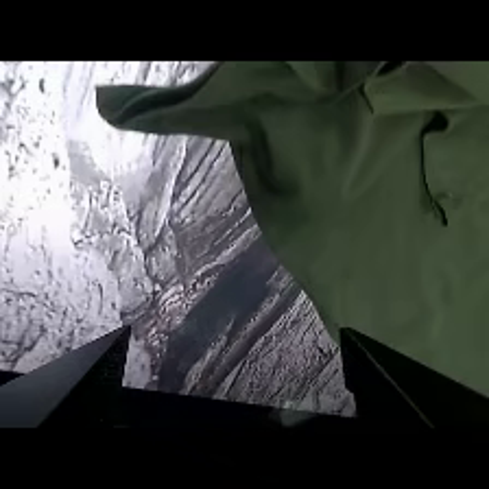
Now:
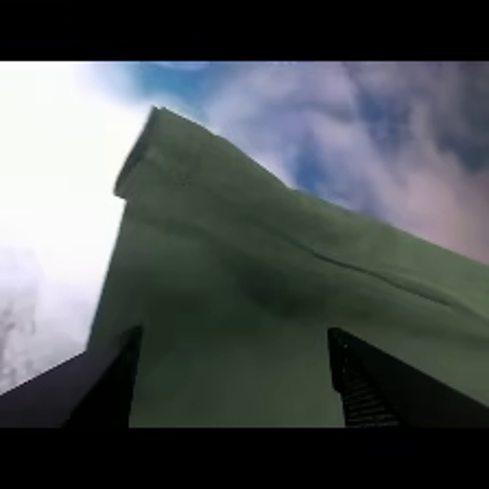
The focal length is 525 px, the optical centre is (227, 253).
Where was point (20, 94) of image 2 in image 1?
out of view
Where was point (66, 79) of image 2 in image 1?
out of view
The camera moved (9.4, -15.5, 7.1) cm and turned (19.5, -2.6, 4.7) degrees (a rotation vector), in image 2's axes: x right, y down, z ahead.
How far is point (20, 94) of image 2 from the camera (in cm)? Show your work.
In image 1: out of view, so can't triangulate
Depth: about 21.0 cm
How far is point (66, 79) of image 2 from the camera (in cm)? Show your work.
In image 1: out of view, so can't triangulate
Depth: about 21.6 cm
